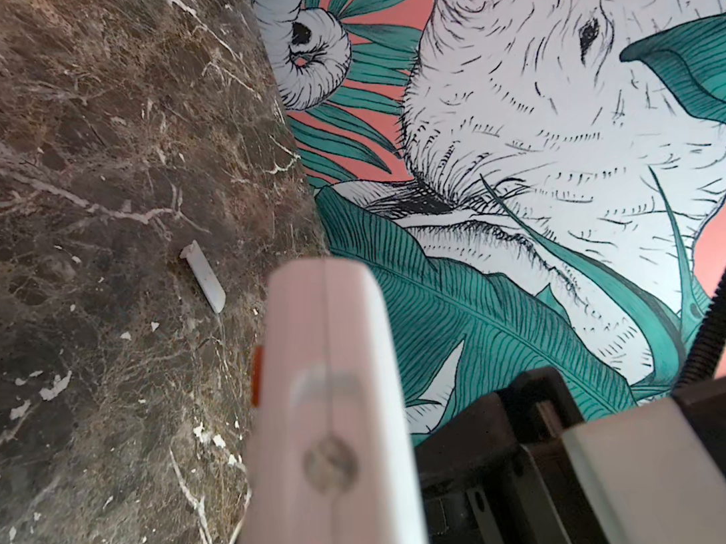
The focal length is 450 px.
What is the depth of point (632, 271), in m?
0.698
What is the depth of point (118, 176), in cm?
32.9
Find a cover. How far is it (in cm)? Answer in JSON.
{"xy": [203, 285], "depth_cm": 38.0}
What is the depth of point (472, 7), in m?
0.723
